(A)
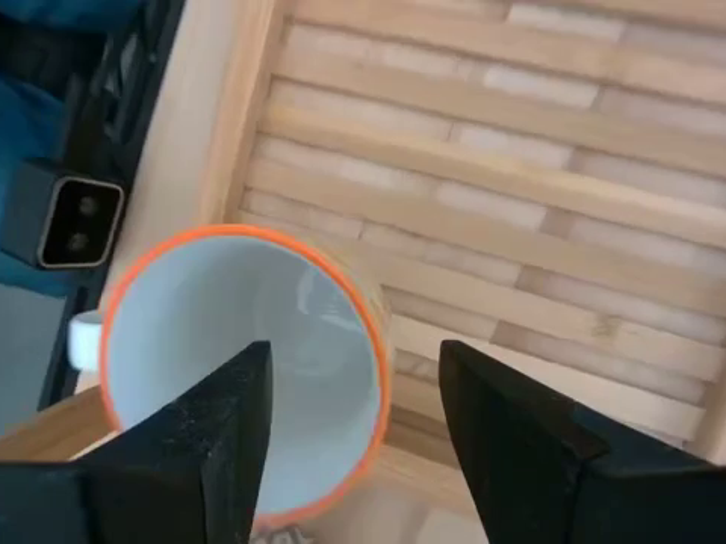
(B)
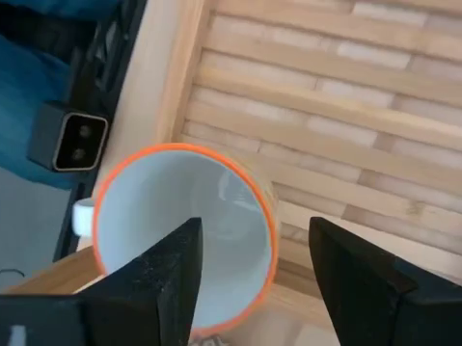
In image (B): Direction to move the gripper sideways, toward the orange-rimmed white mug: left.
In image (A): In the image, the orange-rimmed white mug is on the left.
